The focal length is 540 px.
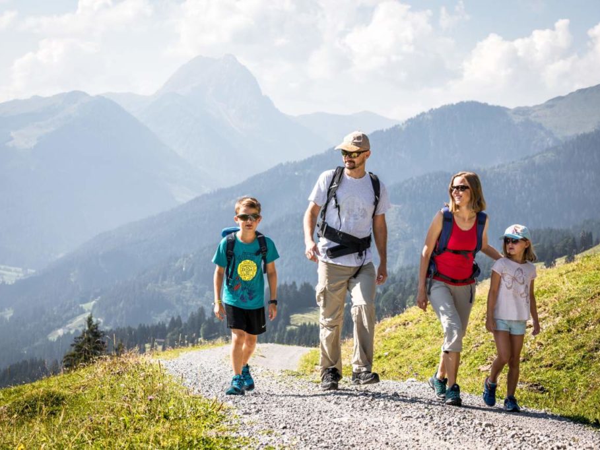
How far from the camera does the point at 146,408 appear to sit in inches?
279

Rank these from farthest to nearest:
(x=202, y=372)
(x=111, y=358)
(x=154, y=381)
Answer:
(x=111, y=358), (x=202, y=372), (x=154, y=381)

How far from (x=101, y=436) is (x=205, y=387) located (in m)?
2.42

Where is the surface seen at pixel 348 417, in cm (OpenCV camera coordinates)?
(62, 250, 697)

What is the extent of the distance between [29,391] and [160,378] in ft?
15.4

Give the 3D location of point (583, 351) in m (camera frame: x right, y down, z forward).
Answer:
(5.20, 2.32, 9.98)

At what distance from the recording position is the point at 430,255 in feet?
25.2

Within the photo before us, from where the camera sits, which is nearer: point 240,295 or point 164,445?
point 164,445

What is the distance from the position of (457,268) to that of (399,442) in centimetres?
263

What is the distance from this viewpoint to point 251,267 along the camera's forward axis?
26.7 feet

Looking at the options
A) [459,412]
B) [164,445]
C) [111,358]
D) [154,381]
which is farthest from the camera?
[111,358]

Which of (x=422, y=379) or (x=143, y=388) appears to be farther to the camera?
(x=422, y=379)

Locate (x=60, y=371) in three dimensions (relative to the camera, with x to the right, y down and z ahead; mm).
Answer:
(-7083, 4324, 15660)

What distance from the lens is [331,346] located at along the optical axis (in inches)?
329

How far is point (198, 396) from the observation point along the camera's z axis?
25.9ft

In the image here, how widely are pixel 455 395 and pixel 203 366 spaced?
7.07 meters

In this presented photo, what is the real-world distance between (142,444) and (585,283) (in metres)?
11.2

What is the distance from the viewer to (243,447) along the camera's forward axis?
5813mm

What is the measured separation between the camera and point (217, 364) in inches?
564

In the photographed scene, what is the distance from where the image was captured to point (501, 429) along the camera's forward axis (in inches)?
262

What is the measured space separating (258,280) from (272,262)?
0.35m

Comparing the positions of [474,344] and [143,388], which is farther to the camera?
[474,344]

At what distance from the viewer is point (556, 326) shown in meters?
11.2
